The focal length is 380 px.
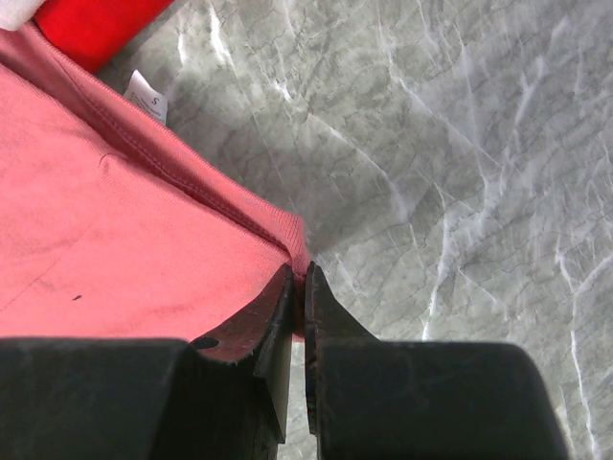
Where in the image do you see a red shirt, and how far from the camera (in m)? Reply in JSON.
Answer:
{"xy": [97, 23], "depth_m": 0.137}

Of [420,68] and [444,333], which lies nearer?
[420,68]

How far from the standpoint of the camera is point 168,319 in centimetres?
18.5

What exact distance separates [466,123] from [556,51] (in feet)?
0.143

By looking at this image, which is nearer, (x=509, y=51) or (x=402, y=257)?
(x=509, y=51)

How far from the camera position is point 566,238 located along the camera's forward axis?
17.7 cm

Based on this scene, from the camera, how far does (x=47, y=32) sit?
13.5cm

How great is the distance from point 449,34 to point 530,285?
124 millimetres

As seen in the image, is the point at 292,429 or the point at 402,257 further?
the point at 402,257

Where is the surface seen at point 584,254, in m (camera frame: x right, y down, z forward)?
(0.130, 0.013, 0.179)

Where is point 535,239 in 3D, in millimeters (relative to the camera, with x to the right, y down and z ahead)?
(105, 5, 177)

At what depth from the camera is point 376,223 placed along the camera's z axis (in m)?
0.178

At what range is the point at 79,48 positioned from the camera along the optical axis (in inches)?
5.54

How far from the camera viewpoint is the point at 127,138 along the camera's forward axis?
0.482 feet

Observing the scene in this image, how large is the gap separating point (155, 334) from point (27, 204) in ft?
0.274

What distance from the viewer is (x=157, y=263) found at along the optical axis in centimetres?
16.9

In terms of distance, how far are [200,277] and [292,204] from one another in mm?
53

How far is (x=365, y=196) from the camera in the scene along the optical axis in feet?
0.569
